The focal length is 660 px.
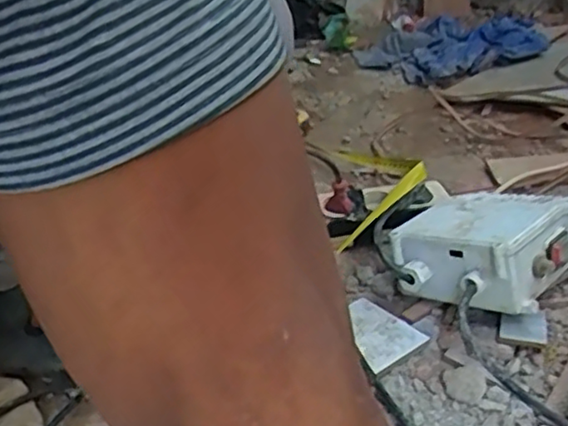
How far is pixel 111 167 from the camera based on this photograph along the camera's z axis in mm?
140

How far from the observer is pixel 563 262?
58.0cm

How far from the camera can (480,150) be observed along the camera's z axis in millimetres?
963

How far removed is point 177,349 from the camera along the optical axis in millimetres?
142

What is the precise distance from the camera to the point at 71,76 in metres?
0.14

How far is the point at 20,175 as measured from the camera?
0.462 ft

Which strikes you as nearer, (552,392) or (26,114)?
(26,114)

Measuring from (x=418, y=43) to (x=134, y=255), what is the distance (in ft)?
4.21

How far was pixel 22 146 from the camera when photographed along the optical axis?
0.14 meters

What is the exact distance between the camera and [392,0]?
1709mm

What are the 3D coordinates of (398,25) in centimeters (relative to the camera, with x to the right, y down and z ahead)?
(26.3, -43.0, 151.1)

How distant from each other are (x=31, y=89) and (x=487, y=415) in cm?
46.5

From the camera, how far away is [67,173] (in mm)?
138

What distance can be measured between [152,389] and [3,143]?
0.06 m

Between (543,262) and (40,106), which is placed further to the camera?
(543,262)

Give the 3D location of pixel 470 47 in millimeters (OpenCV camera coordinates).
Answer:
(361, -320, 1271)

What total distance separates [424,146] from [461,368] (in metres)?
0.56

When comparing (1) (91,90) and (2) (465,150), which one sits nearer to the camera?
(1) (91,90)

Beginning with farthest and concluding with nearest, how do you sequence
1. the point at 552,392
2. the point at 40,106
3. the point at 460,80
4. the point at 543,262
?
1. the point at 460,80
2. the point at 543,262
3. the point at 552,392
4. the point at 40,106

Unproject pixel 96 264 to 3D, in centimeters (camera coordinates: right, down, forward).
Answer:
(-4.0, 1.1, 14.2)

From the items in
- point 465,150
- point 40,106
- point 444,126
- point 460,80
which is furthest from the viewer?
point 460,80

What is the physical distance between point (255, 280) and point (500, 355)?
46.5cm
